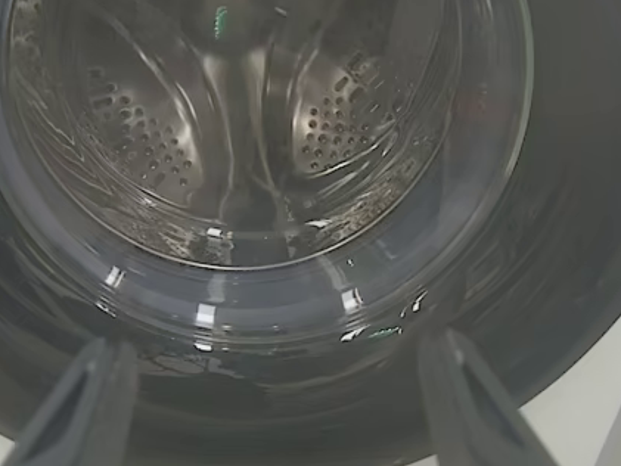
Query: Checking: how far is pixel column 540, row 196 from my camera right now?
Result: Approximately 40 centimetres
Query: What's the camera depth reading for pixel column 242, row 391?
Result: Approximately 43 centimetres
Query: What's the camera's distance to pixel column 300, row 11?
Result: Approximately 40 centimetres
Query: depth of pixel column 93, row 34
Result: Approximately 39 centimetres
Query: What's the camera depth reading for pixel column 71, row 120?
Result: Approximately 41 centimetres
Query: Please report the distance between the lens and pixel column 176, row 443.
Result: Approximately 43 centimetres
